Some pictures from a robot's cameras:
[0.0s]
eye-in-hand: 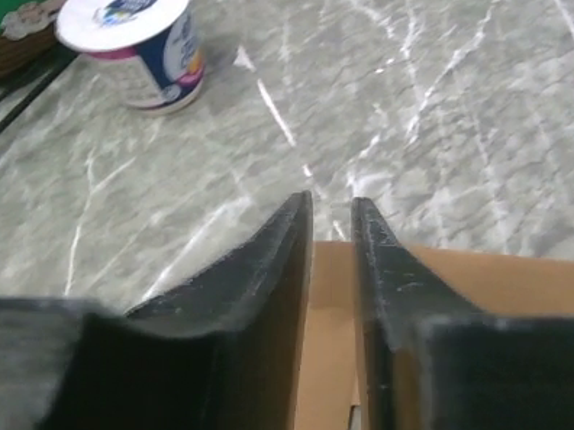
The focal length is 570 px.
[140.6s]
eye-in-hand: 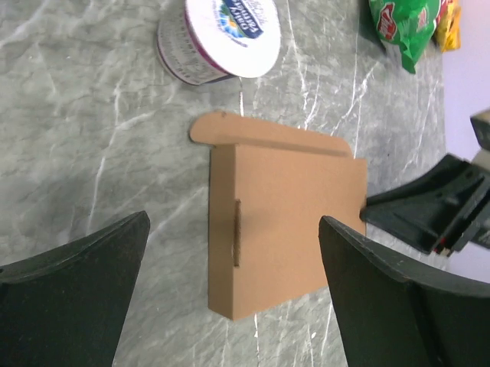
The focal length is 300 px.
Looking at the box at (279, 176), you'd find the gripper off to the left in this shot.
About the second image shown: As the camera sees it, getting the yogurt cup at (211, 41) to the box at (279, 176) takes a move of 4.8cm right, 7.3cm down and 8.1cm forward.
